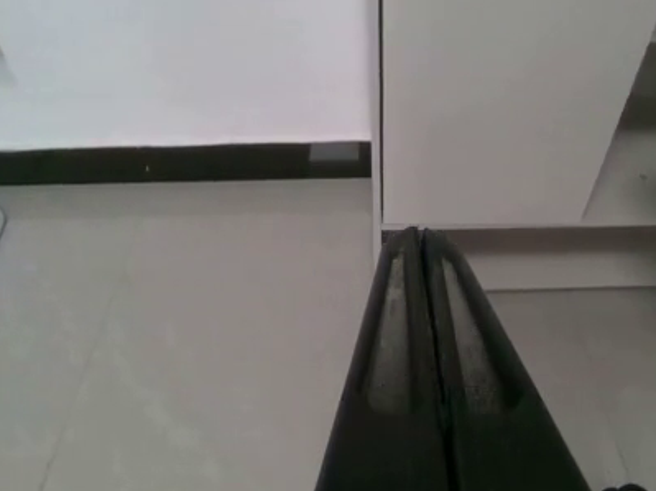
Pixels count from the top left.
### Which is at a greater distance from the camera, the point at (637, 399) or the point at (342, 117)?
The point at (342, 117) lies farther out.

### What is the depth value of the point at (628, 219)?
Approximately 70.0cm.

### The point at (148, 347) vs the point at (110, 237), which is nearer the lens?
The point at (148, 347) is closer.

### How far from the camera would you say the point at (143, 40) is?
84.1cm from the camera.

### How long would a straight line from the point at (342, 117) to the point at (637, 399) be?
I get 62.6cm.

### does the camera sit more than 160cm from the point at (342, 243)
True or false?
false

